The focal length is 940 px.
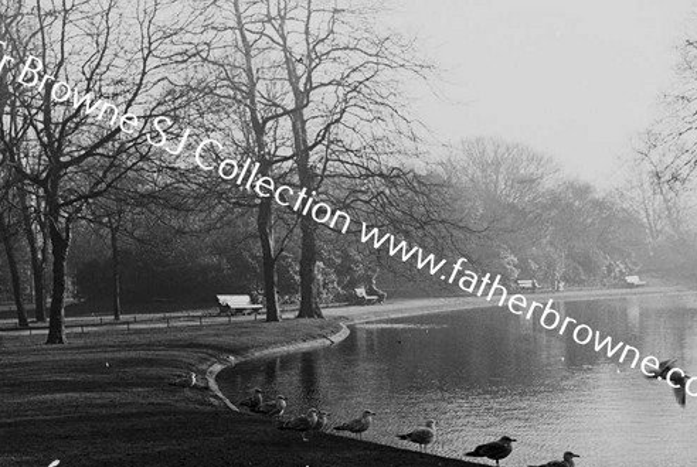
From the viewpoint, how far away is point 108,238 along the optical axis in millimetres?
63910

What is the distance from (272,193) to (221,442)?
28.8m

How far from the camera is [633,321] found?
51916 mm

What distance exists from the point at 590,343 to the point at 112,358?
21564 mm

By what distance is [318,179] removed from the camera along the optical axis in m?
48.8

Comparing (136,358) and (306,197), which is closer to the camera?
(136,358)

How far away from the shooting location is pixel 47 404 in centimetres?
1807

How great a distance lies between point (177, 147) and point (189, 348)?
8.13 metres

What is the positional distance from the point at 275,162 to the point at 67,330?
1167cm

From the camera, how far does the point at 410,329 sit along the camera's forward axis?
4745cm

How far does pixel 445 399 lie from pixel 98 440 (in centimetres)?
1088

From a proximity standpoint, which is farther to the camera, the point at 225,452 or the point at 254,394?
the point at 254,394

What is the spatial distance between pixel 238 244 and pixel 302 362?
26907mm

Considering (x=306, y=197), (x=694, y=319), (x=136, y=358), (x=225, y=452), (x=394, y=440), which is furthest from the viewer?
(x=694, y=319)

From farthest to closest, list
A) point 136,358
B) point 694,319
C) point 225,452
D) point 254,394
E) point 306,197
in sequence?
point 694,319 > point 306,197 > point 136,358 > point 254,394 > point 225,452

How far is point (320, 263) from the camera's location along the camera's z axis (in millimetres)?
65664

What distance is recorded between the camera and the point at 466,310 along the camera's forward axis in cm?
6821

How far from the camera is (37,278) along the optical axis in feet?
154

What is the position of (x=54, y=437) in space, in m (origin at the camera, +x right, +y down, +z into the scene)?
(-4.51, 3.14, 14.39)

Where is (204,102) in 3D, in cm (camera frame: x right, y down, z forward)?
(-529, -482, 3430)

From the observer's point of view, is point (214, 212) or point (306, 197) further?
point (214, 212)

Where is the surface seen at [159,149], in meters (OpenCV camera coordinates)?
(-7.17, -3.19, 35.39)

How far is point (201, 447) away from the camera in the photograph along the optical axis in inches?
558
